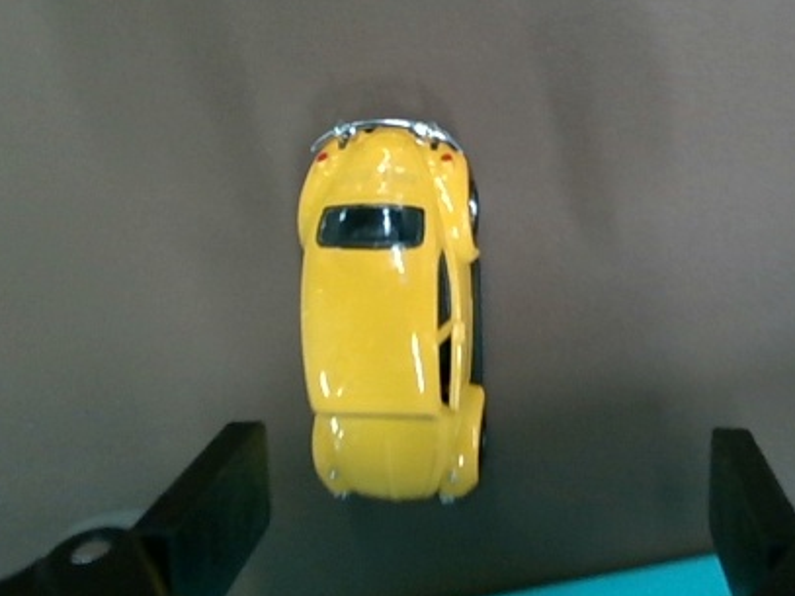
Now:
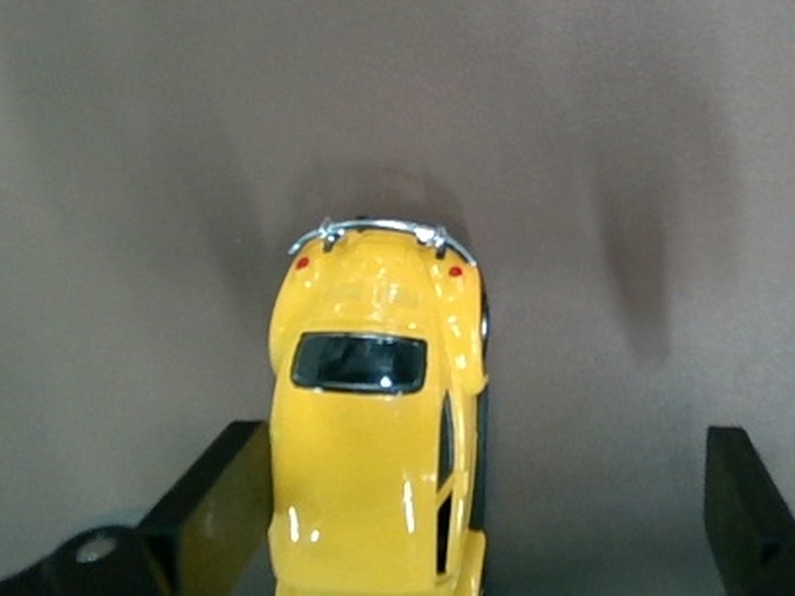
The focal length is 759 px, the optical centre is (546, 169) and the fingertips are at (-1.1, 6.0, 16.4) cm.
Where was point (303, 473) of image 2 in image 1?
[329, 317]
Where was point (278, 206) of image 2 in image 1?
[300, 118]
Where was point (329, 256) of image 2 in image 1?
[343, 151]
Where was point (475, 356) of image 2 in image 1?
[466, 230]
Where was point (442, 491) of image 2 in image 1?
[442, 331]
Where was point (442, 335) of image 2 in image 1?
[437, 206]
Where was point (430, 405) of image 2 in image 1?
[429, 259]
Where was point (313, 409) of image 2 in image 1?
[335, 264]
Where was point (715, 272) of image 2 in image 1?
[660, 159]
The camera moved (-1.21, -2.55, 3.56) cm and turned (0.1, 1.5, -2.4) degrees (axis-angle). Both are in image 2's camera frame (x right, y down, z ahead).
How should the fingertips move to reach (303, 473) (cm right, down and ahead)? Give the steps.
Match in image 1: (329, 317)
Lens distortion: small
Corrected for the turn = (329, 317) rotated by (-0.1, -1.5, 2.4) degrees = (301, 310)
Parallax in y = 310 - 473 = -163 px
Pixels from centre = 310 - 169 = 141 px
Depth = (focal length · move down - pixels from centre · move ahead) / parallax = (759 · (-2.55) - 141 · 3.56) / (-163) = (-1935.45 - 501.96) / (-163) = -2437.41 / (-163) = 15.0 cm
Right of the camera = (x - centre x) · depth / focal length = (303 - 546) · 15.0 / 759 = -4.8 cm
Down from the camera = (y - centre y) · depth / focal length = (473 - 169) · 15.0 / 759 = 6.0 cm
From the fingertips = (right, down, depth) - fingertips = (-4.8, 6.0, 15.0) - (-1.1, 6.0, 16.4) = (-3.7, 0.0, -1.4) cm
Between the fingers? maybe
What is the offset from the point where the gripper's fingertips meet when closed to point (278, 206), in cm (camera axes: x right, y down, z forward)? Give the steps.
Match in image 1: (300, 118)
Lens distortion: small
Corrected for the turn = (300, 118) rotated by (-0.1, -1.5, 2.4) degrees = (280, 108)
Parallax in y = 108 - 206 = -98 px
Pixels from centre = 108 - 169 = -61 px
Depth = (focal length · move down - pixels from centre · move ahead) / parallax = (759 · (-2.55) - (-61) · 3.56) / (-98) = (-1935.45 - (-217.16)) / (-98) = -1718.29 / (-98) = 17.5 cm
Right of the camera = (x - centre x) · depth / focal length = (278 - 546) · 17.5 / 759 = -6.2 cm
Down from the camera = (y - centre y) · depth / focal length = (206 - 169) · 17.5 / 759 = 0.9 cm
From the fingertips = (right, down, depth) - fingertips = (-6.2, 0.9, 17.5) - (-1.1, 6.0, 16.4) = (-5.1, -5.1, 1.1) cm
Between the fingers? no
